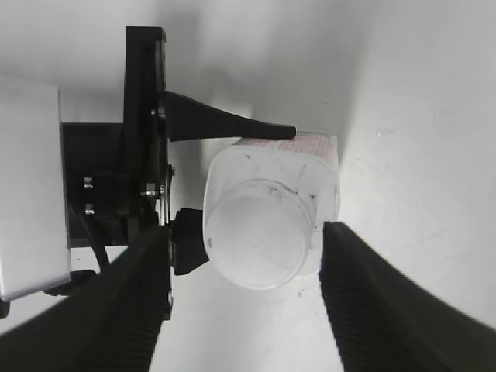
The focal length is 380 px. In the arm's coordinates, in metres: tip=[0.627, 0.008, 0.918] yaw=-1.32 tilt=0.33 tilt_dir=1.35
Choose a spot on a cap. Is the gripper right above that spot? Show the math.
Cap: pixel (257, 235)
Where the gripper would land: (261, 226)
Gap right in the picture ≈ -0.002 m
Gap up in the picture ≈ -0.004 m
Picture right, in the arm's axes = (cos(yaw), sin(yaw)) = (cos(-1.32), sin(-1.32)) = (0.248, -0.969)
Picture up, in the arm's axes = (-sin(yaw), cos(yaw)) = (0.969, 0.248)
Move = gap right × picture right + gap up × picture up = -0.002 × (0.248, -0.969) + (-0.004) × (0.969, 0.248) = (-0.004, 0.001) m
Goal = tip + move = (0.627, 0.008) + (-0.004, 0.001) = (0.623, 0.009) m
Distance to move = √((-0.004)² + 0.001²) = 0.004 m
Lined up (within 0.02 m)? 0.004 < 0.02, so yes
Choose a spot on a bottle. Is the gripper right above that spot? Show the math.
Bottle: pixel (299, 158)
Where the gripper would land: (261, 226)
Gap right in the picture ≈ 0.008 m
Gap up in the picture ≈ 0.018 m
Picture right, in the arm's axes = (cos(yaw), sin(yaw)) = (cos(-1.32), sin(-1.32)) = (0.248, -0.969)
Picture up, in the arm's axes = (-sin(yaw), cos(yaw)) = (0.969, 0.248)
Move = gap right × picture right + gap up × picture up = 0.008 × (0.248, -0.969) + 0.018 × (0.969, 0.248) = (0.019, -0.003) m
Goal = tip + move = (0.627, 0.008) + (0.019, -0.003) = (0.646, 0.005) m
Distance to move = √(0.019² + (-0.003)²) = 0.019 m
Lined up (within 0.02 m)? 0.019 < 0.02, so yes
